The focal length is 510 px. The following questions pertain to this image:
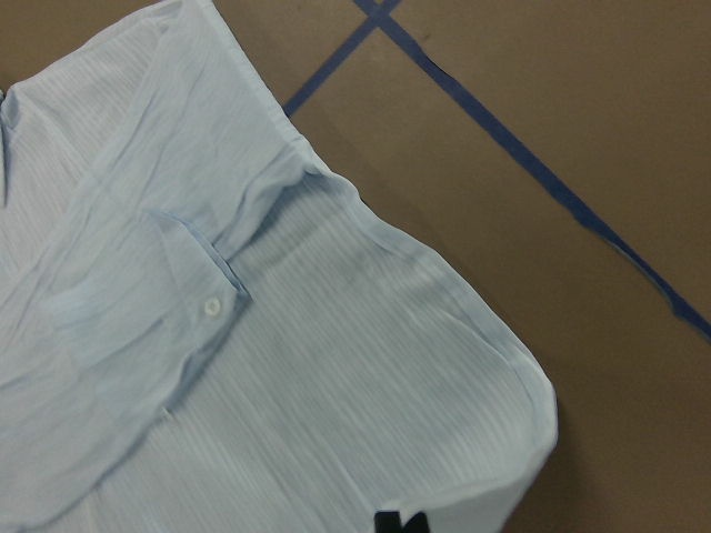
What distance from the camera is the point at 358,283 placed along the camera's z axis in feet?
1.083

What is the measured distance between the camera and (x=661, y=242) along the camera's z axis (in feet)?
0.910

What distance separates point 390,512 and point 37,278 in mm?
380

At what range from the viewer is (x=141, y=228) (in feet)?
1.273

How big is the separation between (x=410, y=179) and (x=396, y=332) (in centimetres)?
9.7

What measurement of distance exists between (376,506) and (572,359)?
14.6 cm

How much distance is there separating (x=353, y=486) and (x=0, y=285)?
34.4cm

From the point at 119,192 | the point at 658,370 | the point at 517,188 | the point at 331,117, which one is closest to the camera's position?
the point at 658,370

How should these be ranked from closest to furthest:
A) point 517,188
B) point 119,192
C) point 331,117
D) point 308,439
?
point 517,188 → point 308,439 → point 331,117 → point 119,192

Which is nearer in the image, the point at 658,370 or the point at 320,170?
the point at 658,370

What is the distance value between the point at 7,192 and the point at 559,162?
44.7cm

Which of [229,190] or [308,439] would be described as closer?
[308,439]

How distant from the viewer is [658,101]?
0.936 ft

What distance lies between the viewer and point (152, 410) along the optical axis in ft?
1.214

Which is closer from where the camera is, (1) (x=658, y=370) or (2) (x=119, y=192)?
(1) (x=658, y=370)

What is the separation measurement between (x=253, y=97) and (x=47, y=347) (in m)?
0.258

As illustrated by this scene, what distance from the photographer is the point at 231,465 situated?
34.3 centimetres

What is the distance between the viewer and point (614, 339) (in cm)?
28.0

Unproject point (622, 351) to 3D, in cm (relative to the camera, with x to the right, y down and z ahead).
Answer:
(14.4, 4.7, 27.8)

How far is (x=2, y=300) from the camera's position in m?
0.432

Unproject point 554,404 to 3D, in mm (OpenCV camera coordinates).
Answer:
(110, 77, 284)

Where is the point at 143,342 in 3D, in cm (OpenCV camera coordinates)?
(-15.6, 5.7, 37.6)

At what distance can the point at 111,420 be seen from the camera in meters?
0.381
